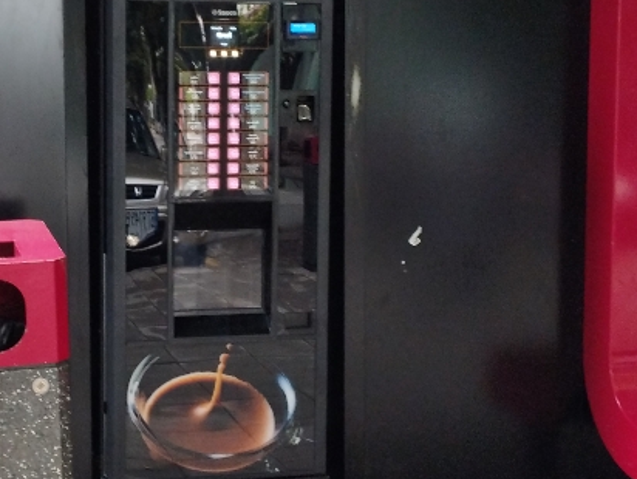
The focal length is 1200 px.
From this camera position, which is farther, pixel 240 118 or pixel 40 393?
pixel 240 118

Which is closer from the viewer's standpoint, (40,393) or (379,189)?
(40,393)

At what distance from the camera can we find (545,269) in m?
3.55

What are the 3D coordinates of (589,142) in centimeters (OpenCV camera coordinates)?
(75, -27, 345)

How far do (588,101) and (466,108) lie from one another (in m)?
0.36

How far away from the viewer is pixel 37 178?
10.2 ft

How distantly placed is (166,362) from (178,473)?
0.31 m

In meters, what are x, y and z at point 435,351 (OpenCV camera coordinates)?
(0.33, 0.32, 3.48)

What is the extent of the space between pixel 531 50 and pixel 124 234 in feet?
4.16

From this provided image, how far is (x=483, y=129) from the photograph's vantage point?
343 centimetres

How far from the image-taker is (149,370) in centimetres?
314

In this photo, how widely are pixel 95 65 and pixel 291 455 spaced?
118 centimetres

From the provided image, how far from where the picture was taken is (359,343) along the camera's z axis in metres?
3.37

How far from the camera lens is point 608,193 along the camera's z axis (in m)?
3.34

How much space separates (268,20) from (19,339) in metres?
1.06

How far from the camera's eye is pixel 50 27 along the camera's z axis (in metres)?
3.07

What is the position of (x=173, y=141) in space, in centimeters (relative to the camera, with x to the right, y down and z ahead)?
(-37, -25, 302)

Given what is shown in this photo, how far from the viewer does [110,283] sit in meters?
3.09

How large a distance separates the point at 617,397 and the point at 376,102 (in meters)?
1.03

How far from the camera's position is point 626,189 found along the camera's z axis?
3321mm

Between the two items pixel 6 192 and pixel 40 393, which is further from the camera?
pixel 6 192
